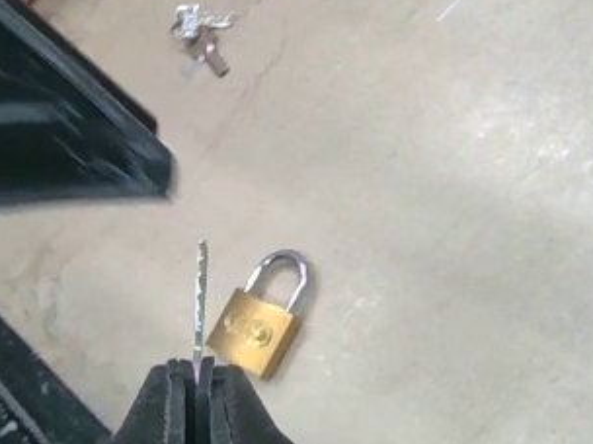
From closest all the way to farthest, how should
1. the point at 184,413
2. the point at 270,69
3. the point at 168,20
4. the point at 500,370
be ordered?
1. the point at 184,413
2. the point at 500,370
3. the point at 270,69
4. the point at 168,20

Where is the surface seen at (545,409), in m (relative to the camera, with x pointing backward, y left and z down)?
(-0.324, -0.091, 0.069)

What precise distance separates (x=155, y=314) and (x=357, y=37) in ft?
0.574

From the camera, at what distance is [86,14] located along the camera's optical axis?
55.5cm

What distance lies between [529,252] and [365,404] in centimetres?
9.1

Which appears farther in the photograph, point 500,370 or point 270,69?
point 270,69

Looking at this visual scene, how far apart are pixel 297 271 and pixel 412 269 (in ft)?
0.183

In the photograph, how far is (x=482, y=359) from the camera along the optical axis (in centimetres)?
34.2

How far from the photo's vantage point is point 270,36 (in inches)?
18.37

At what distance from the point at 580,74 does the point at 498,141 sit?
0.142ft

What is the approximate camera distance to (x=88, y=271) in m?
0.460

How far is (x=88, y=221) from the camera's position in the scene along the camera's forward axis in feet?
1.560

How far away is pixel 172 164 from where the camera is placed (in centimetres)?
22.2

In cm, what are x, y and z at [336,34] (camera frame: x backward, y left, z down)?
(-44.5, -2.0, -9.8)

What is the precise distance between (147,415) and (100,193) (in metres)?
0.119

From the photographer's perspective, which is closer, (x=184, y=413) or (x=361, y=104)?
(x=184, y=413)

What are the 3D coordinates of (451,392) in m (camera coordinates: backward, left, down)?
(-0.342, -0.060, 0.067)

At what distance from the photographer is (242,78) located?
46.3 cm

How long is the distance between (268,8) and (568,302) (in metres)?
0.238

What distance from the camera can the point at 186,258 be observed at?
17.00 inches

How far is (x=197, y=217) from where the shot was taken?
1.438ft

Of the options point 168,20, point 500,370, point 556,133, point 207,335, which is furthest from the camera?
point 168,20

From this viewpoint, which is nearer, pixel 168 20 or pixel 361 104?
pixel 361 104
